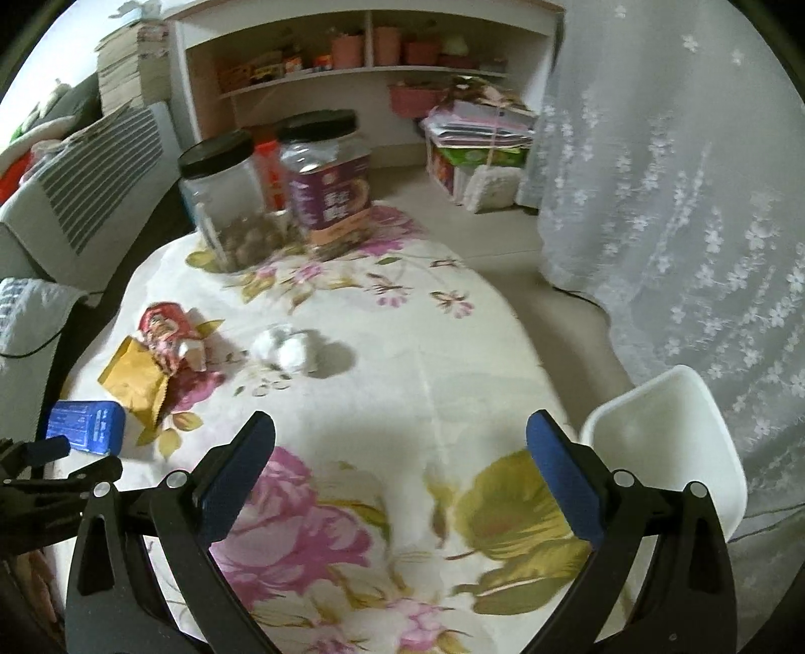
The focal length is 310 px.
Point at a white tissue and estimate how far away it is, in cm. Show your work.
Location: (297, 352)
Opposite edges: (296, 373), (297, 333)
Size in pixels = √((297 − 296)² + (373 − 333)²) = 40 px
Real size ≈ 3.3 cm
Depth = focal length × real size ÷ size in pixels = 310 × 3.3 ÷ 40 = 25.6 cm
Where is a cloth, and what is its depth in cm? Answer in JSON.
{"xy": [401, 502], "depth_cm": 19.7}
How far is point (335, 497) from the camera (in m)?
0.198
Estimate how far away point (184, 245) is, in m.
0.385
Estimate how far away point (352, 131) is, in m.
0.278
